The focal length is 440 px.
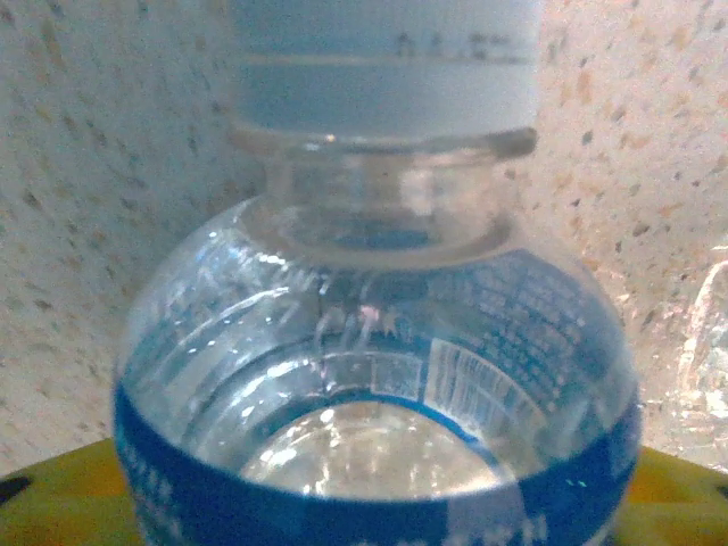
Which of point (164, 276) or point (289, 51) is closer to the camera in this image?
point (289, 51)

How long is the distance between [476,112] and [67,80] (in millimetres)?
72

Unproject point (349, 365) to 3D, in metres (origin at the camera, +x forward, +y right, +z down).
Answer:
(0.089, -0.003, 0.019)

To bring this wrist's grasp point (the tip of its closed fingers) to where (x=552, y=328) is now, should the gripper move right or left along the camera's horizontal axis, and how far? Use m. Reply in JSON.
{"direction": "right", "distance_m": 0.038}

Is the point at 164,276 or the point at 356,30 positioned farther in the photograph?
the point at 164,276

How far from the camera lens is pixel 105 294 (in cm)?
9.6

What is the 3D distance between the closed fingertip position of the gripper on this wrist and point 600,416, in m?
0.053

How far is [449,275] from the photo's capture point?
0.088m

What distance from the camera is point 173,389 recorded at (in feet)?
0.290

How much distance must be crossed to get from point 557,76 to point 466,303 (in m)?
0.044

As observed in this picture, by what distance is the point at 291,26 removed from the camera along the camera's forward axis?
2.83 inches

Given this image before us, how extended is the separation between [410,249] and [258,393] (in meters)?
0.041

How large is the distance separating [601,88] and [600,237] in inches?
1.14

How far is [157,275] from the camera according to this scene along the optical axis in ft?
0.309

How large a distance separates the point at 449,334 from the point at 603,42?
5.9 centimetres

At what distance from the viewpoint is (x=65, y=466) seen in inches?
2.64

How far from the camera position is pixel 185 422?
0.280ft

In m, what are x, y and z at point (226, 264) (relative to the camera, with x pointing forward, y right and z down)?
(0.089, -0.028, -0.002)

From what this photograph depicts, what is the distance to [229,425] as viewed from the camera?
9.0 centimetres

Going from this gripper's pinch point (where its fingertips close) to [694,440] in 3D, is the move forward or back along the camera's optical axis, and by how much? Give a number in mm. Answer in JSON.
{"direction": "forward", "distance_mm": 21}

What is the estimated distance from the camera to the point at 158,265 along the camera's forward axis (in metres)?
0.093

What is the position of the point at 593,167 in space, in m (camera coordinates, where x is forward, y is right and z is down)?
(0.084, 0.044, -0.020)

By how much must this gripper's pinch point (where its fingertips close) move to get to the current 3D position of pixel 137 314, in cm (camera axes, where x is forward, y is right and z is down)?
(0.5, -5.2, -2.5)
